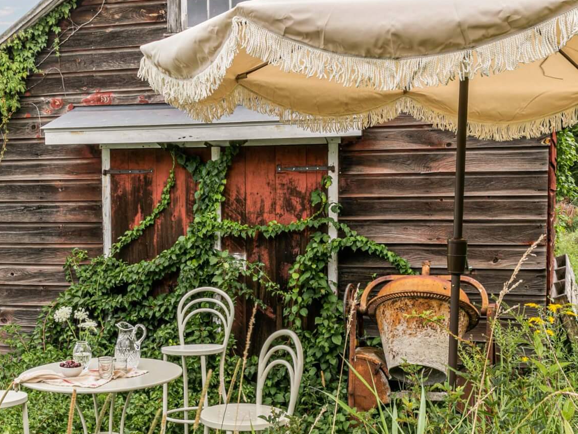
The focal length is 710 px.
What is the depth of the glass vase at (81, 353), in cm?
371.5
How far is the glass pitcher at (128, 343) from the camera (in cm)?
374.2
